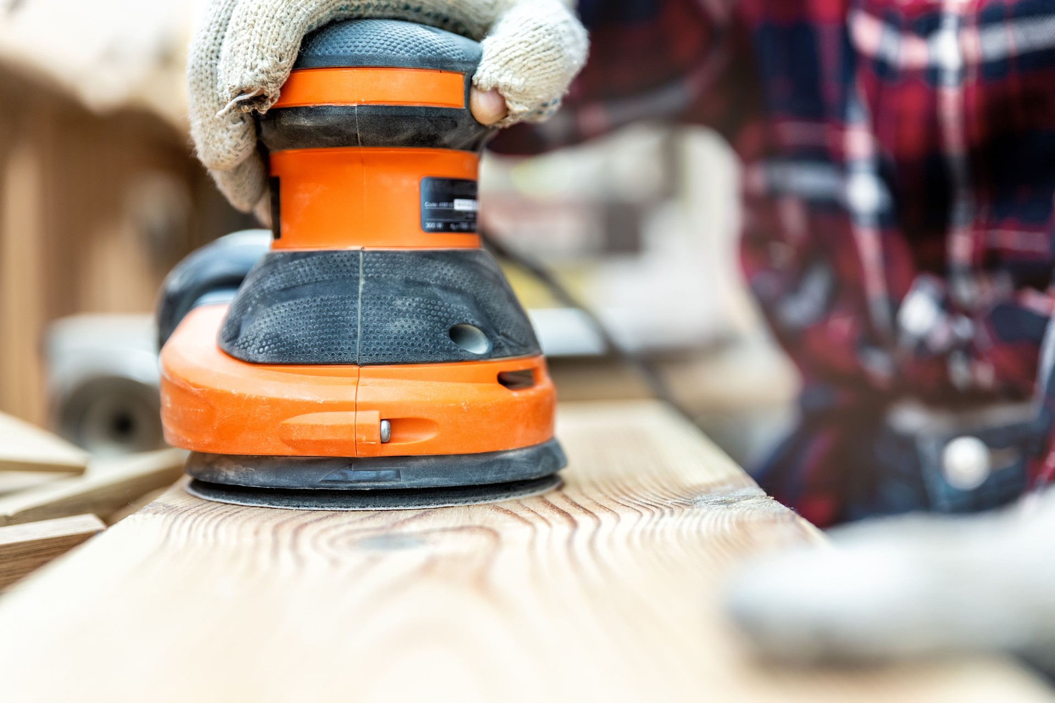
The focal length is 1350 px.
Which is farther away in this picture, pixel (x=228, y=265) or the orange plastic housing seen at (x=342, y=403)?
pixel (x=228, y=265)
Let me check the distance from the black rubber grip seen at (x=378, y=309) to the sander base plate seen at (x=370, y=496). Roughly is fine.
6 cm
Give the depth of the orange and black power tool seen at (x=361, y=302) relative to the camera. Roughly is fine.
43 cm
